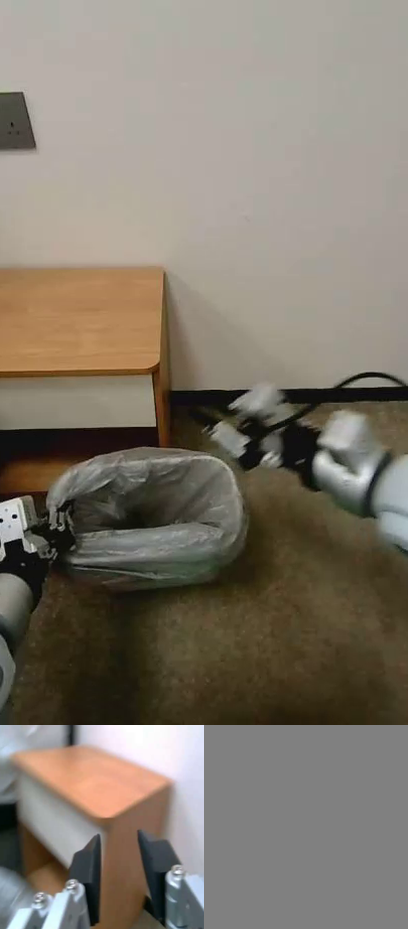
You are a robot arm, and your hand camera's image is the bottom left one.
depth of the point at column 39, row 813: 45.6 cm
true distance the table at column 99, row 783 to the point at column 48, row 726: 36.4 cm
the point at column 178, row 732 camera range: 46.6 cm
more distant: the point at column 84, row 753 or the table at column 99, row 783: The point at column 84, row 753
depth offset the point at column 48, row 726 relative to the point at column 29, row 759: 16.4 cm
